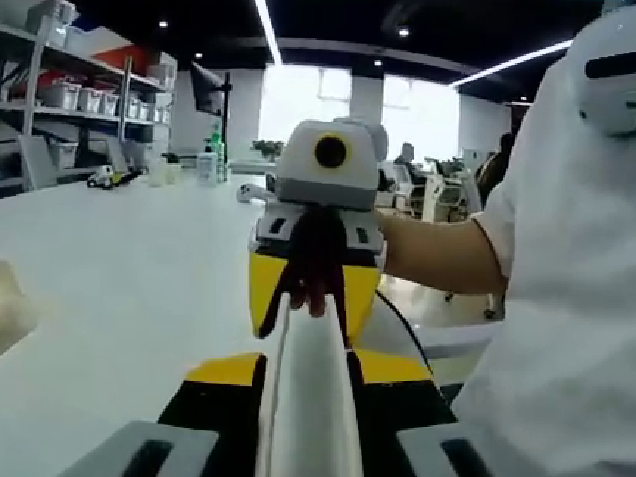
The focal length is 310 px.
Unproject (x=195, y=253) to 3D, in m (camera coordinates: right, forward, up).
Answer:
(-0.189, 0.453, -0.026)

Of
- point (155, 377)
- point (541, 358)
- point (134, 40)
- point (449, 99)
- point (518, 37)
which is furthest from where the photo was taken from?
point (449, 99)

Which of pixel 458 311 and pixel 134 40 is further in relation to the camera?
pixel 134 40

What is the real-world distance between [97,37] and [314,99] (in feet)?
12.713

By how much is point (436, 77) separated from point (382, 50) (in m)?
1.420

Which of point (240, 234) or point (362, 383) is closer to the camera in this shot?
point (362, 383)

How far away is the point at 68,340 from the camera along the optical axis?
19.5 cm

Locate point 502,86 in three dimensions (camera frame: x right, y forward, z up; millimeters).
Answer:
(3787, 4907, 2975)

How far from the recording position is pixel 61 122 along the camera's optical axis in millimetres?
2264

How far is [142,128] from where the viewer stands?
3.679 metres

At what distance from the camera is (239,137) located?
534.3 centimetres

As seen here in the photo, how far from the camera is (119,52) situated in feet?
9.908

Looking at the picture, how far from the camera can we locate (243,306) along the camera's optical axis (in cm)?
31.7

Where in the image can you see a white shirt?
(623,304)

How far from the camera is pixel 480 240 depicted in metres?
0.339

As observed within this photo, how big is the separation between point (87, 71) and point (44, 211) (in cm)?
295.7

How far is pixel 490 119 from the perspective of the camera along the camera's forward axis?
217.16 inches

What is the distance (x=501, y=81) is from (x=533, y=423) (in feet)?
21.296

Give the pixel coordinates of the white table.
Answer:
(108, 304)
